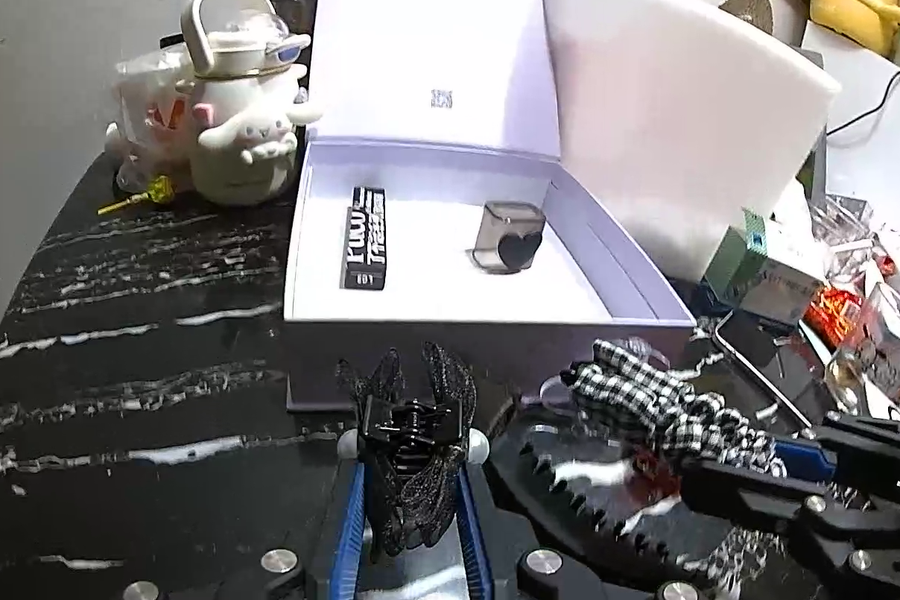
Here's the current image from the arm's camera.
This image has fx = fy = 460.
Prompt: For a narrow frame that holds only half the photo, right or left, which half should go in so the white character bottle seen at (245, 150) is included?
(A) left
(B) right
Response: A

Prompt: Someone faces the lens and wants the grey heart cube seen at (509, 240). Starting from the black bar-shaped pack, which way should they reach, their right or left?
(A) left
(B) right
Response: A

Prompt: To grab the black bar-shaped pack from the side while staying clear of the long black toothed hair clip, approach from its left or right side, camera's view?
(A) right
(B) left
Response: B

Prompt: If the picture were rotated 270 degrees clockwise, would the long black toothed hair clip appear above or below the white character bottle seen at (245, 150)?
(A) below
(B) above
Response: B

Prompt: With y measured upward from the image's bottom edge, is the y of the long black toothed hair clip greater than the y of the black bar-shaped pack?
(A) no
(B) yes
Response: A

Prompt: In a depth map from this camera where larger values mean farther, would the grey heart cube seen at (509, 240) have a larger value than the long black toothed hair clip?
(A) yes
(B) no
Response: A

